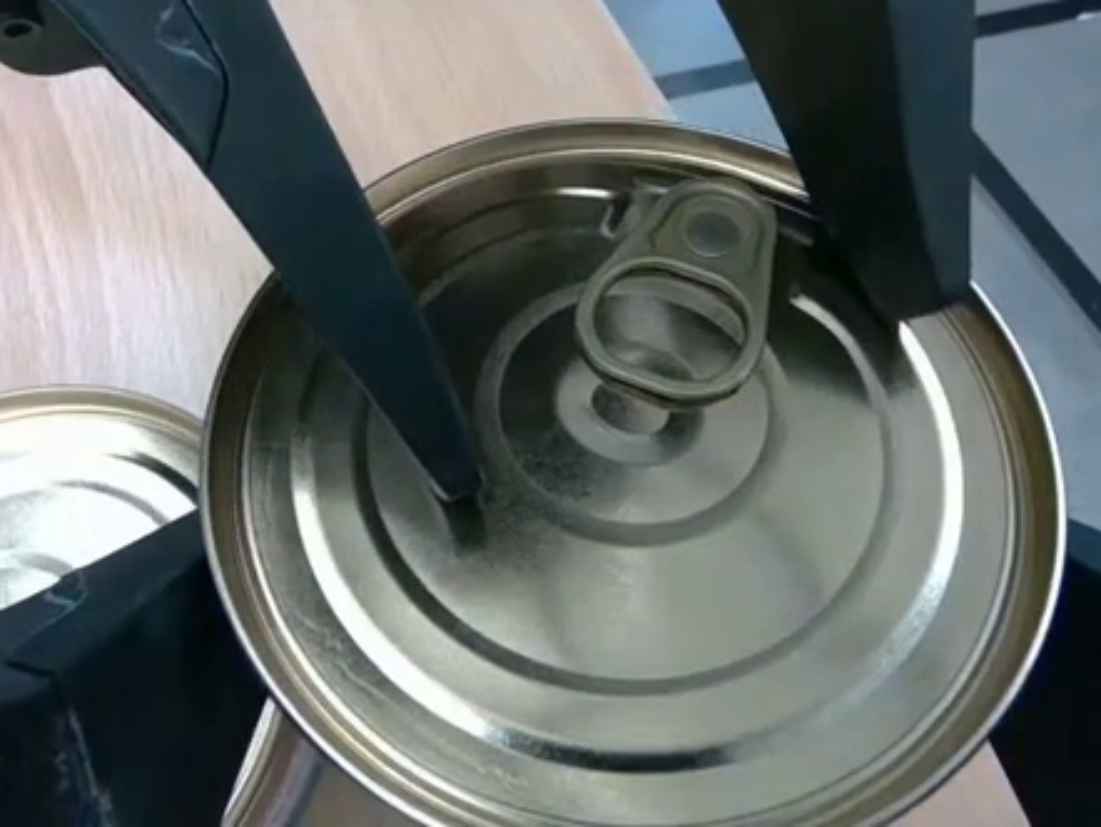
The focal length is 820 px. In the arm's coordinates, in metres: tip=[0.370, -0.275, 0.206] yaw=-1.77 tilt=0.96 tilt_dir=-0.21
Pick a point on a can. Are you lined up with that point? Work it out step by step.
Can: at (708, 631)
Going straight down, the gripper lands at: (629, 518)
Gap right in the picture ≈ 0.004 m
Gap up in the picture ≈ -0.023 m
Picture right, in the arm's axes = (cos(yaw), sin(yaw)) = (cos(-1.77), sin(-1.77)) = (-0.198, -0.980)
Picture up, in the arm's axes = (-sin(yaw), cos(yaw)) = (0.980, -0.198)
Move = gap right × picture right + gap up × picture up = 0.004 × (-0.198, -0.980) + (-0.023) × (0.980, -0.198) = (-0.023, 0.001) m
Target = tip + move = (0.370, -0.275) + (-0.023, 0.001) = (0.347, -0.274) m
Length of the move = √((-0.023)² + 0.001²) = 0.023 m
Lined up (within 0.02 m)? 0.023 ≥ 0.02, so no
